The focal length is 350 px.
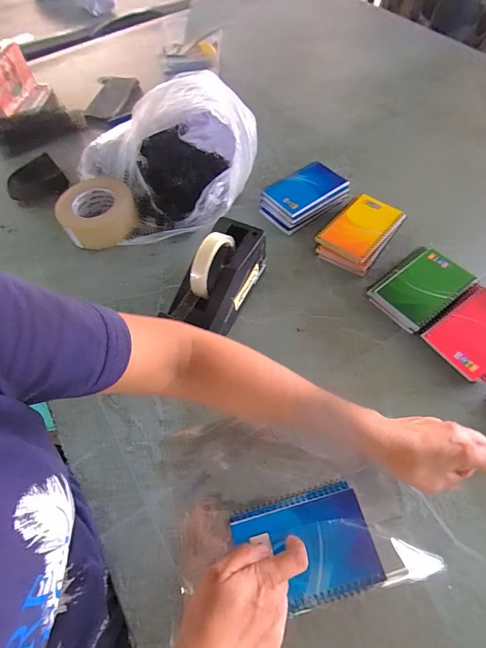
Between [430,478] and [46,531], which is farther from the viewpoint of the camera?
[430,478]

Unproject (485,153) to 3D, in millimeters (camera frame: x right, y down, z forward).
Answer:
(589, -414, 840)

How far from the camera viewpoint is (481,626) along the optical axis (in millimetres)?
343

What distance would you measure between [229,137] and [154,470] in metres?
0.643

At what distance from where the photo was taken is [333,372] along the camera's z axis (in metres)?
0.488

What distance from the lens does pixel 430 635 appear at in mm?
342

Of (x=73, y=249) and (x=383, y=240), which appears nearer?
(x=383, y=240)

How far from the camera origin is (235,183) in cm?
56.3

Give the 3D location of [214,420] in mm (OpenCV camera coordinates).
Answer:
(-37, 127, 455)

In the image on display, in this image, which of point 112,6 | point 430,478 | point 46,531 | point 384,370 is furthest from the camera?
point 112,6

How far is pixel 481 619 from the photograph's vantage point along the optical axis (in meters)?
0.346

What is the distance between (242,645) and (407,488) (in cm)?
24.6

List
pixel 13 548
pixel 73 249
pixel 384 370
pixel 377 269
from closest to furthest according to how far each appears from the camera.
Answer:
pixel 13 548 → pixel 384 370 → pixel 377 269 → pixel 73 249

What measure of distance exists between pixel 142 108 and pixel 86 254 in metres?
0.286

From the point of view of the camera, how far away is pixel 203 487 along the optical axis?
16.67 inches

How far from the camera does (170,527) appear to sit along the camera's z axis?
1.319 feet

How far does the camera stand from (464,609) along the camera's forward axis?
0.350 m

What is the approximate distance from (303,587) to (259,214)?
22.46 inches

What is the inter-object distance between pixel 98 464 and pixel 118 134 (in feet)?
2.010

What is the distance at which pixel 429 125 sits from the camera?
2.505ft

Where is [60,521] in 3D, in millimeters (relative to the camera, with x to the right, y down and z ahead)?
(-132, 143, 251)

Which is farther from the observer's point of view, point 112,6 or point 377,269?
point 112,6

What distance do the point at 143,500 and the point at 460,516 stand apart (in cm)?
36.7
